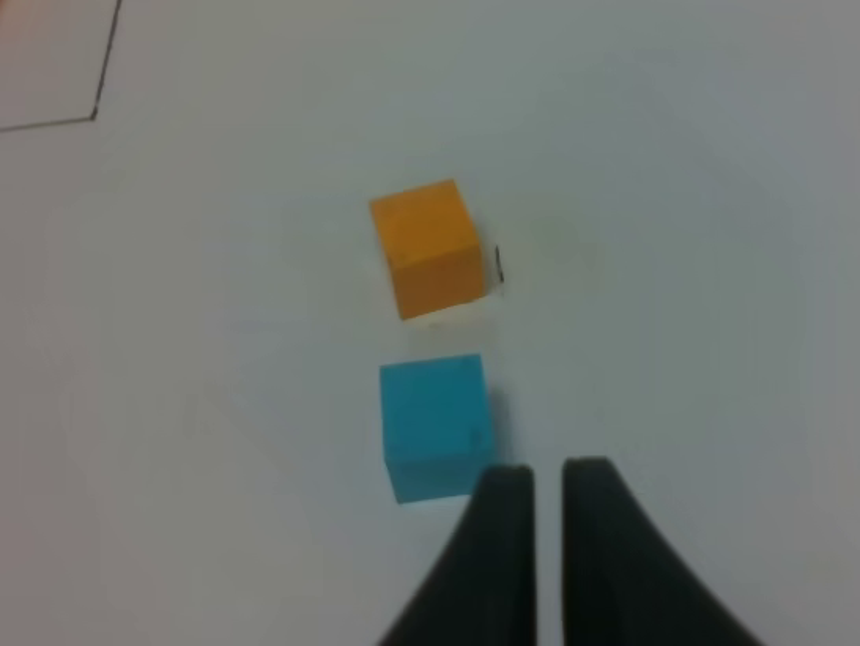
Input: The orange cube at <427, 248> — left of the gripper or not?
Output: yes
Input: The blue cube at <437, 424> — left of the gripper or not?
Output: yes
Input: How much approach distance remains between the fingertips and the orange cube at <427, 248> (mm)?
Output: 273
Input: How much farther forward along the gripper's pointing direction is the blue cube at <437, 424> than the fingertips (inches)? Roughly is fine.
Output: 8
